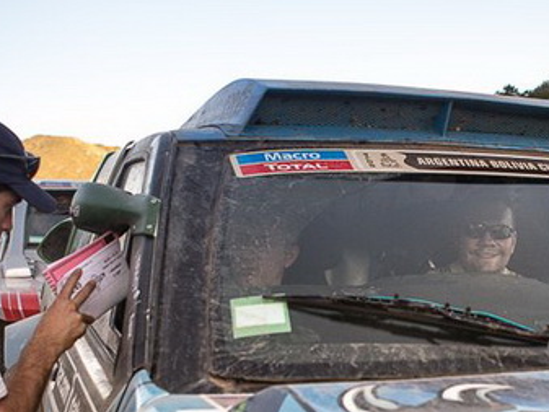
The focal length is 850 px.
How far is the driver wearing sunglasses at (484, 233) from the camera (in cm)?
234.6
